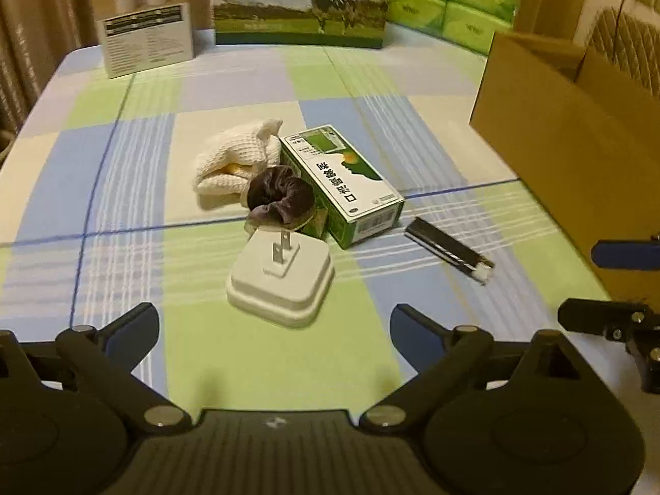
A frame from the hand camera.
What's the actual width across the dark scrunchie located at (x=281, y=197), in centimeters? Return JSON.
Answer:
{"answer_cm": 5.2}
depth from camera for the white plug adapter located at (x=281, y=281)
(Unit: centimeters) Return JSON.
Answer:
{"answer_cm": 23.9}
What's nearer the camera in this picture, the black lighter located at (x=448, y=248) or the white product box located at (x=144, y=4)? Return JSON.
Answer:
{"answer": "black lighter"}
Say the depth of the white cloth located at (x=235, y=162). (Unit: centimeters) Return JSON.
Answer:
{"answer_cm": 30.3}
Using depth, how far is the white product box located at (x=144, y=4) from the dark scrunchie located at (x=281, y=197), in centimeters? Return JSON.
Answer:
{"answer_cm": 35.1}
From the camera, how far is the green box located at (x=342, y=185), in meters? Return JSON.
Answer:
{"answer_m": 0.295}
